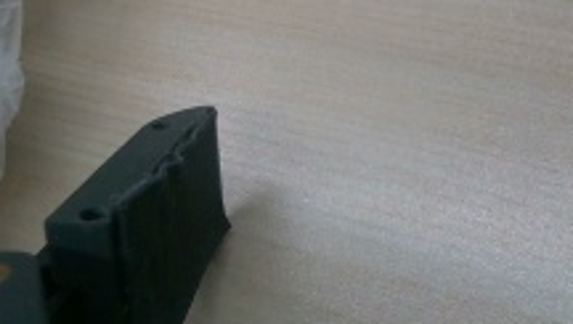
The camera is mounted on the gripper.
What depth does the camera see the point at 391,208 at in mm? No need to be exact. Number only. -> 104
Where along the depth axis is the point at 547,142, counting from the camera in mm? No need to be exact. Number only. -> 100
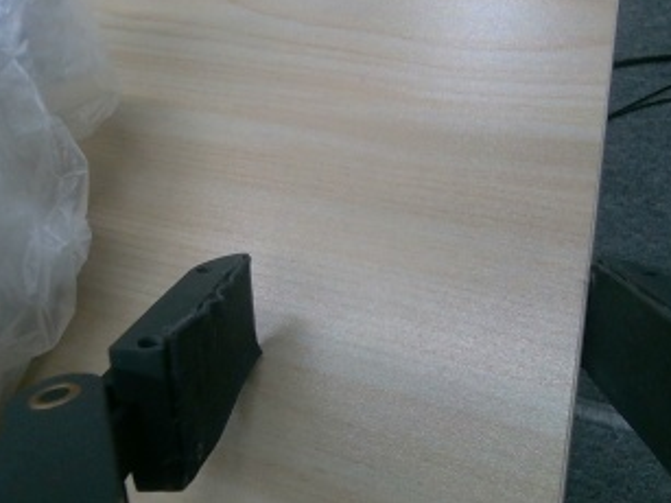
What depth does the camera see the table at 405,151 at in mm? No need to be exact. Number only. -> 124
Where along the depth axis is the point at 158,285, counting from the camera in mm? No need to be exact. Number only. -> 124
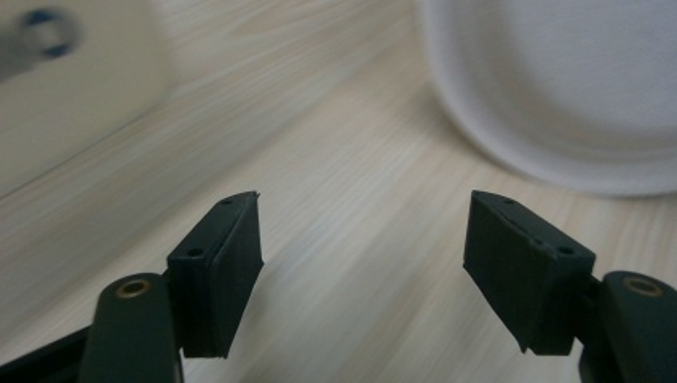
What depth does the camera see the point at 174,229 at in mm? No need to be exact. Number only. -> 124
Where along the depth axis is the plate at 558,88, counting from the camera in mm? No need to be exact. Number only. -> 138
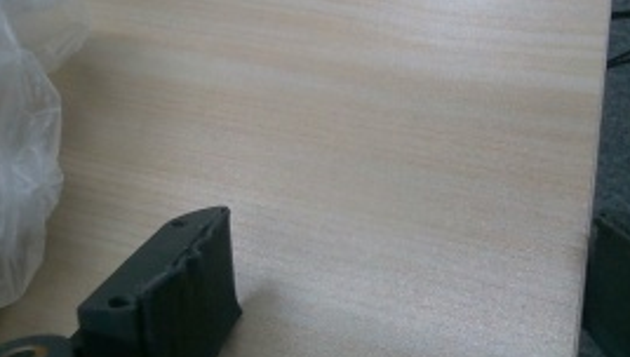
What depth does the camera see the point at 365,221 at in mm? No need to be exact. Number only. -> 113
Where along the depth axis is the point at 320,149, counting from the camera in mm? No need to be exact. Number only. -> 125
